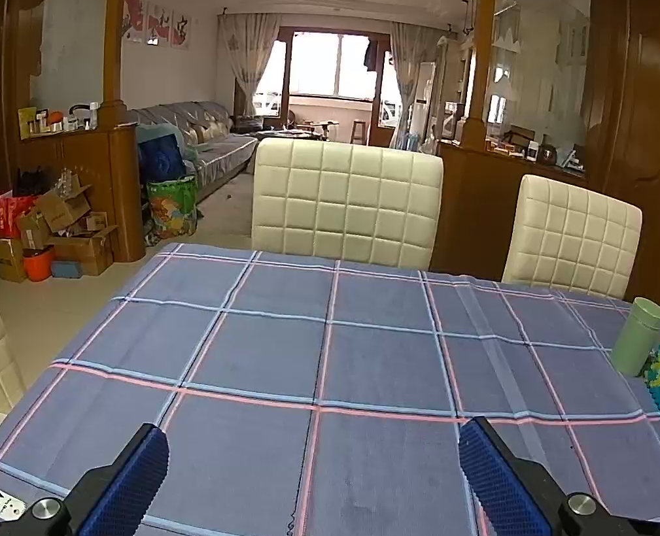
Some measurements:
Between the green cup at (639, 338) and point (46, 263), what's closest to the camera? The green cup at (639, 338).
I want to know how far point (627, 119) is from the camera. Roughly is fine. 1.6 m.
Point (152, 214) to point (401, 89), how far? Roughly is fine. 4.3 m.
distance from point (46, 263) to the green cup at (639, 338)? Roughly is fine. 2.7 m.
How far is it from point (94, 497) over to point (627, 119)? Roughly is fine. 2.4 m.
